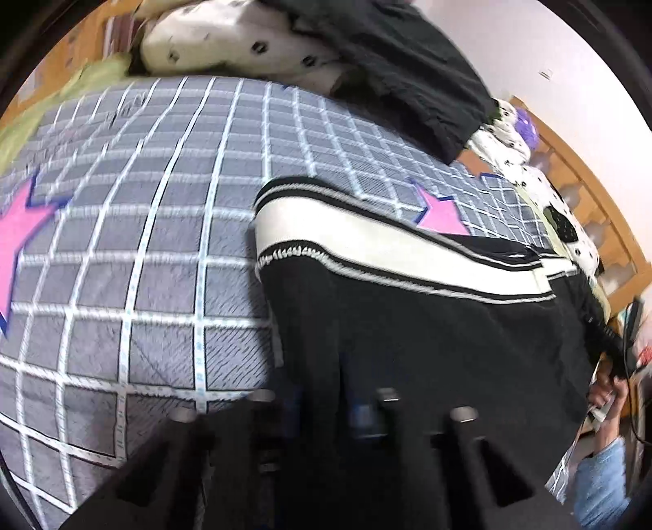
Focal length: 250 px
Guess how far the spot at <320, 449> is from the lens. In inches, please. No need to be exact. 3
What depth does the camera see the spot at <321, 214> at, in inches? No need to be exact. 5
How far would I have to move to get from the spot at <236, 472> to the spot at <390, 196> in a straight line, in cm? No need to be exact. 25
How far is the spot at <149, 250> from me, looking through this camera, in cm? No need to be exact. 12
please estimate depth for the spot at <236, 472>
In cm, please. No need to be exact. 5
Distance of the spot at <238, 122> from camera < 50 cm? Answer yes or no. yes
